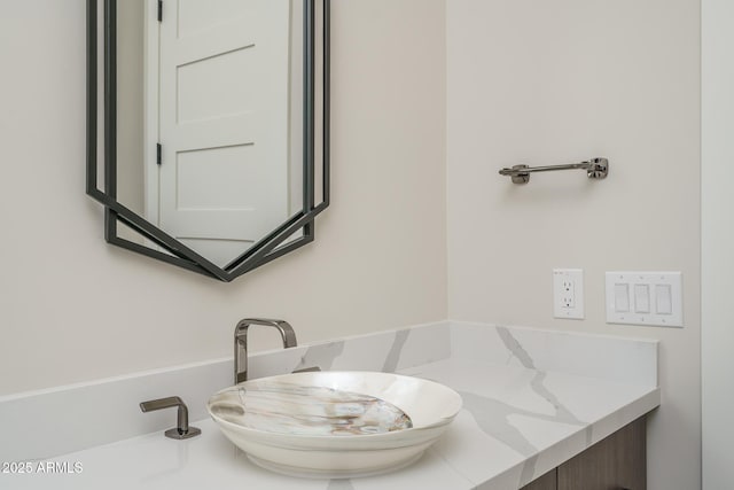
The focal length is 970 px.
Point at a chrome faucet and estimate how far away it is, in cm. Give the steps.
Pixel: (243, 342)
Edge pixels: (234, 359), (287, 321)
Apparent size = sqrt((287 - 234)^2 + (359 - 321)^2) = 65 px
Actual size ≈ 12.0 cm
Depth = focal length * actual size / apparent size = 970 * 12.0 / 65 = 179.1 cm
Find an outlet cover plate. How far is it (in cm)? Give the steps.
Pixel: (568, 293)
Edge pixels: (567, 269), (569, 318)
Apparent size = sqrt((569 - 567)^2 + (318 - 269)^2) = 49 px
Actual size ≈ 10.9 cm
Depth = focal length * actual size / apparent size = 970 * 10.9 / 49 = 215.8 cm
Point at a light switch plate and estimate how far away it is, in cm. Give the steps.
Pixel: (645, 298)
Edge pixels: (606, 294), (681, 301)
Apparent size = sqrt((681 - 606)^2 + (301 - 294)^2) = 75 px
Actual size ≈ 15.8 cm
Depth = focal length * actual size / apparent size = 970 * 15.8 / 75 = 204.3 cm
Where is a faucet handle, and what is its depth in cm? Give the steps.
Pixel: (181, 417)
Edge pixels: (151, 399), (196, 435)
Apparent size = sqrt((196 - 151)^2 + (435 - 399)^2) = 58 px
Actual size ≈ 9.9 cm
Depth = focal length * actual size / apparent size = 970 * 9.9 / 58 = 165.6 cm
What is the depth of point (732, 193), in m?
1.90
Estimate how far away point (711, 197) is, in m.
1.93
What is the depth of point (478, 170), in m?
2.32
